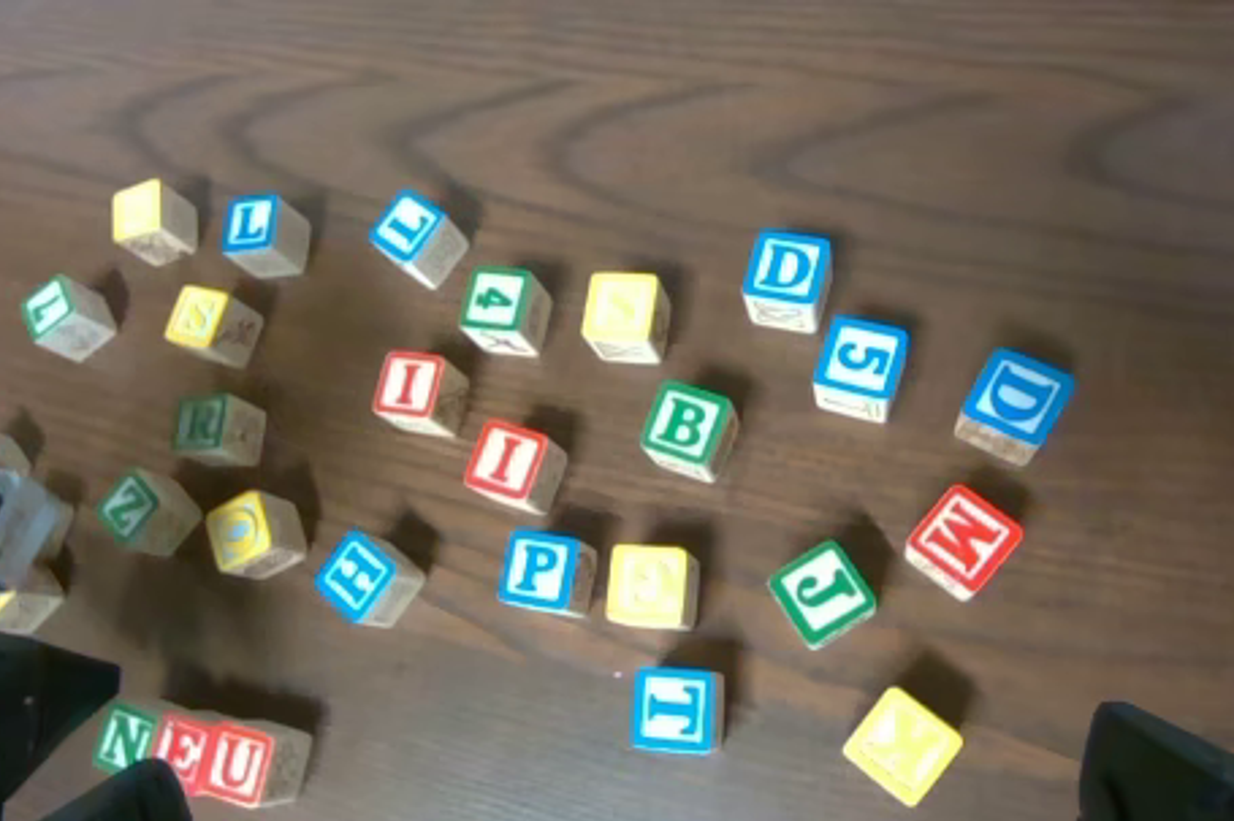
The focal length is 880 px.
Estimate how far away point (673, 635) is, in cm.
36.8
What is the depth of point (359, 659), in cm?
40.6
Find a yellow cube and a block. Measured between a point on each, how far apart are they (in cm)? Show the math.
Yellow cube: at (904, 743), depth ≈ 30.6 cm
Block: at (1012, 407), depth ≈ 32.1 cm
Difference across the image ≈ 12.7 cm
Depth difference = 32.1 − 30.6 = 1.5 cm
Distance = √(difference across the image² + depth difference²) = √(12.7² + 1.5²) = 12.8 cm
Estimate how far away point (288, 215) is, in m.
0.45
